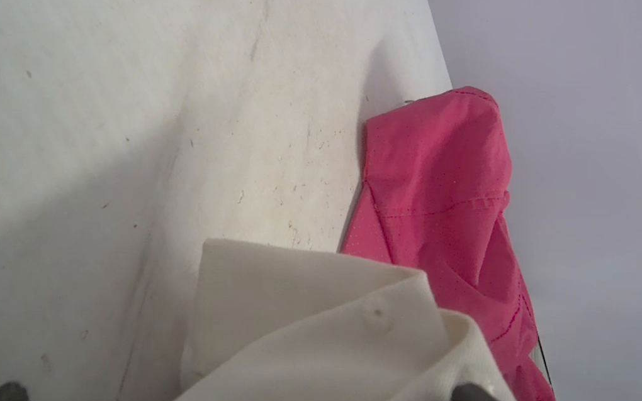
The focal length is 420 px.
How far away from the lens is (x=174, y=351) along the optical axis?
13.4 cm

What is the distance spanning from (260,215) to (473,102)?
194 millimetres

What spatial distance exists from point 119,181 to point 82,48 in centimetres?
3.9

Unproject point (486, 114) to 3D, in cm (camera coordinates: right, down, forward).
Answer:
(10.8, -5.6, 30.9)

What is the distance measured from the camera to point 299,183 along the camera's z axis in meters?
0.21

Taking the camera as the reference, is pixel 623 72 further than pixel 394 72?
Yes

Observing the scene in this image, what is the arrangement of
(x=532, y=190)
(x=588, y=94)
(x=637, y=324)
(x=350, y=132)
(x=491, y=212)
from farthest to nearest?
(x=637, y=324)
(x=532, y=190)
(x=588, y=94)
(x=491, y=212)
(x=350, y=132)

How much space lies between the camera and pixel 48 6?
0.345 feet

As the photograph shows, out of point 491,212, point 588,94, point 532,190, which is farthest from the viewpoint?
point 532,190

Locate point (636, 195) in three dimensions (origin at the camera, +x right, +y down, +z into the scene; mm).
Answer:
(389, -10, 620)

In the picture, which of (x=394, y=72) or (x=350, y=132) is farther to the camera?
(x=394, y=72)

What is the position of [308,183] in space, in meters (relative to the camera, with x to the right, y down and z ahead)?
(-0.008, -0.009, 0.220)

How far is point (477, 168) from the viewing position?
292 millimetres

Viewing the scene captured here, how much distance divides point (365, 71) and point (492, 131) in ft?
0.30

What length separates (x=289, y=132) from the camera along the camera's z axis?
210 millimetres

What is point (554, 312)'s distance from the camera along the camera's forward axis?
76.3 centimetres

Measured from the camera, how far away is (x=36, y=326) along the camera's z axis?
97 mm

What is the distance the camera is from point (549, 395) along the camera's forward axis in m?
0.49

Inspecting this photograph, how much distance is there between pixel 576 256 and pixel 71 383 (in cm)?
72.6

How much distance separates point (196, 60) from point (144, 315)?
0.297 ft

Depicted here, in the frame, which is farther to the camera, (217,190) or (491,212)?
(491,212)

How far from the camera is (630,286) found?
69.3cm

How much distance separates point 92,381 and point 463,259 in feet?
0.74
